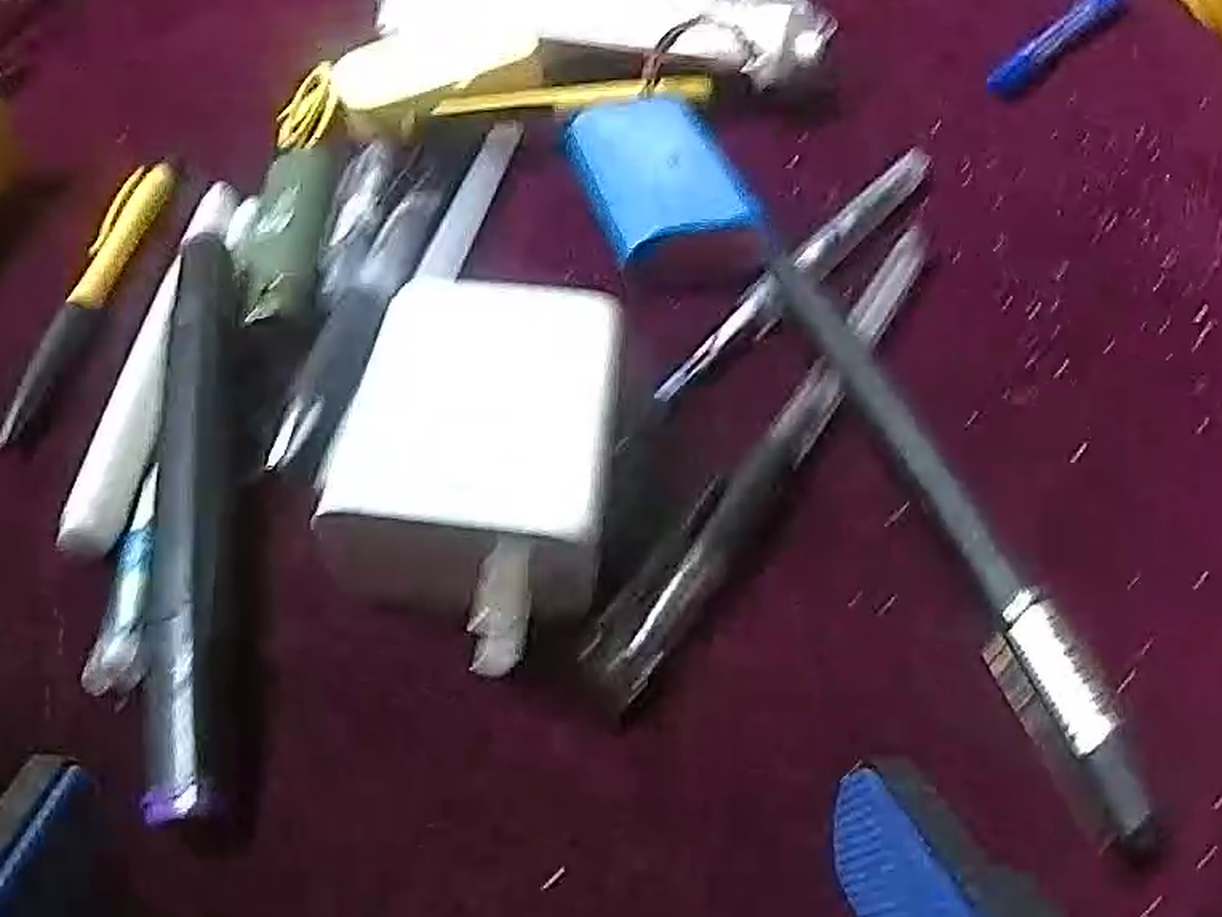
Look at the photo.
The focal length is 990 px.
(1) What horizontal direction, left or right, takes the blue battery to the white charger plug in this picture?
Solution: Left
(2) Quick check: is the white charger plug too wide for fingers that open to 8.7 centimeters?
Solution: No
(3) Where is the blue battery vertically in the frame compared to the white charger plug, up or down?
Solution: Up
